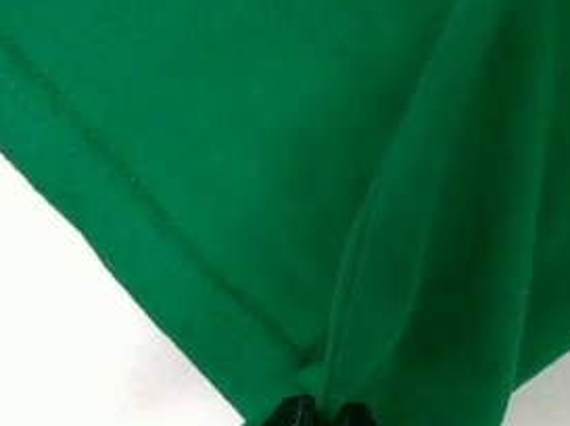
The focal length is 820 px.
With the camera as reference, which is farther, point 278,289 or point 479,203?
point 278,289

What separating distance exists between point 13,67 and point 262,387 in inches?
3.46

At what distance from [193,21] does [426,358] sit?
8.0cm

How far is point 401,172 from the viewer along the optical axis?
156 millimetres

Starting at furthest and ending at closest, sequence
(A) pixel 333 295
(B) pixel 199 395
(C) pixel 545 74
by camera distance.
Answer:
1. (B) pixel 199 395
2. (A) pixel 333 295
3. (C) pixel 545 74

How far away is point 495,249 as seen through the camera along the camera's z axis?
154 millimetres

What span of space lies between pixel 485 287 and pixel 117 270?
8.5 cm

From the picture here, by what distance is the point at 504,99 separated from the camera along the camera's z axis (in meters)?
0.15

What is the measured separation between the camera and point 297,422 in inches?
4.88

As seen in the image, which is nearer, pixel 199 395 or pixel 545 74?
pixel 545 74

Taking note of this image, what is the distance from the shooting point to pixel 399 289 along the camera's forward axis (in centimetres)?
15.7

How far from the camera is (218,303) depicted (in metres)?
0.19

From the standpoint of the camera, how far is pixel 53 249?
197mm

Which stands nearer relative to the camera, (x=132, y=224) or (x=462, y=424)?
(x=462, y=424)

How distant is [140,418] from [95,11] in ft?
0.33

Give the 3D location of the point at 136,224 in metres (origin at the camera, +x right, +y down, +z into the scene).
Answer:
(-0.033, 0.003, 0.186)

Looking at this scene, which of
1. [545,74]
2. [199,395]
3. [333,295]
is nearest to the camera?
[545,74]

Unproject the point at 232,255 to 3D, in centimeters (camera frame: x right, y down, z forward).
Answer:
(-1.1, 1.0, 18.2)

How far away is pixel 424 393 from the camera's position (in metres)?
0.16

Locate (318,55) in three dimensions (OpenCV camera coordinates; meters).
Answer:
(0.007, -0.030, 0.161)

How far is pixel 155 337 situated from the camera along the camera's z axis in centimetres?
19.8

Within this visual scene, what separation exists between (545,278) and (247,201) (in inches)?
2.52
